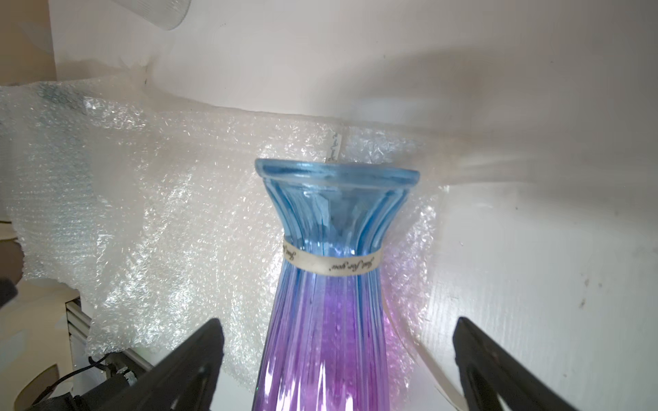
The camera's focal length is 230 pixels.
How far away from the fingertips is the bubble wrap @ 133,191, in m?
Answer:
about 0.376m
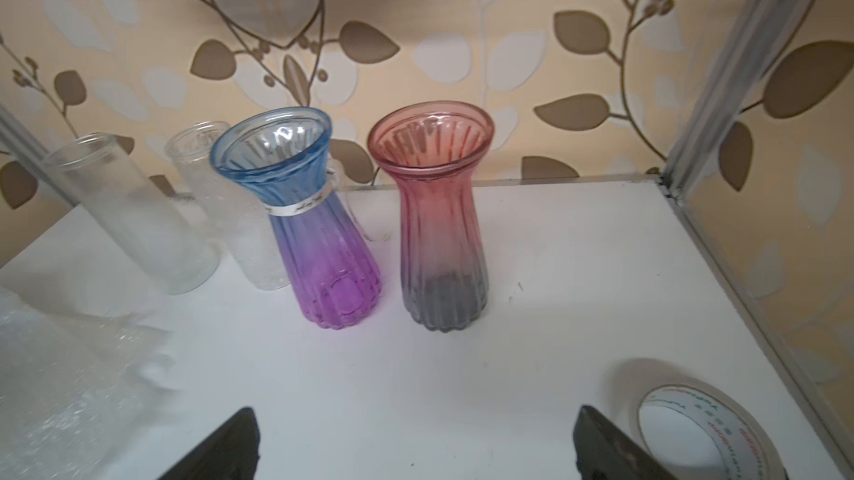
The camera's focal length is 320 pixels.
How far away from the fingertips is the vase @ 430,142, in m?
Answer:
about 0.234m
